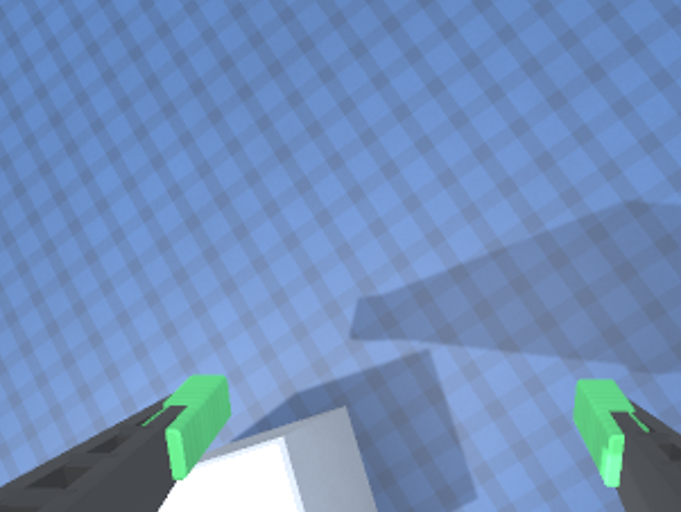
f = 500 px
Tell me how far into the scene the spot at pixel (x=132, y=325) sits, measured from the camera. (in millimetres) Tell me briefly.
Approximately 171 millimetres.
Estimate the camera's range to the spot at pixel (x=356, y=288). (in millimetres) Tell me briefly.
Estimated at 146 millimetres.
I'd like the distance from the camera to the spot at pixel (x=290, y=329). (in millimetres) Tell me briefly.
Depth: 152 millimetres.
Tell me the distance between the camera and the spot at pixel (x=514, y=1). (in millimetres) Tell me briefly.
I'd say 139 millimetres.
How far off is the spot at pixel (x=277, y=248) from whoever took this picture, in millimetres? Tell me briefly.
About 156 millimetres from the camera.
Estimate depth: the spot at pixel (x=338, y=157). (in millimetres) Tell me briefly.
About 153 millimetres from the camera.
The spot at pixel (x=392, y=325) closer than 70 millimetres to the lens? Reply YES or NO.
NO
